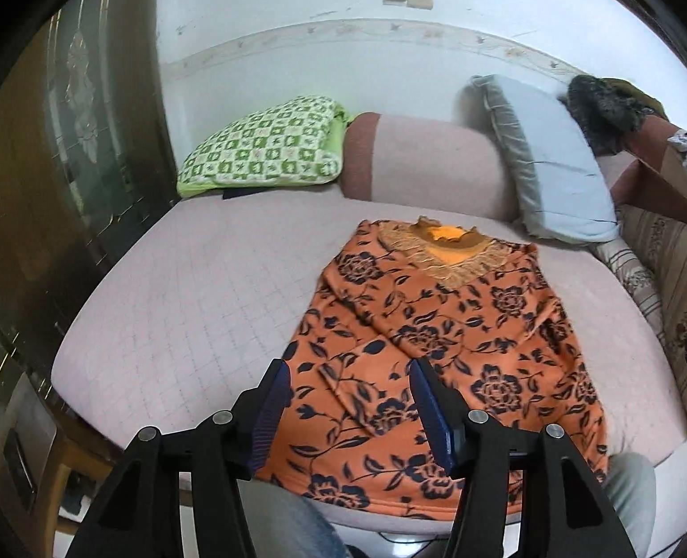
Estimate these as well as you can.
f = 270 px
What's the distance between the pink bolster near (425, 163) and the bed near (181, 310)?
0.666 m
What's the distance to the green checked cushion near (261, 143) from the camera position?
0.662 m
Say how far the green checked cushion near (261, 143) is from the pale blue pillow near (545, 154).
0.760 m
Depth of the bed near (181, 310) from the viewer?
0.411 m
From the camera, how far is the pale blue pillow near (545, 154)?
0.501 m
So how far away from us is the pink bolster near (425, 163) in this picture?
0.660 m
I'm trying to tell which is farther from the camera, point (329, 336) or point (435, 284).
point (435, 284)
Point (461, 327) or point (542, 222), farther from camera?
point (542, 222)
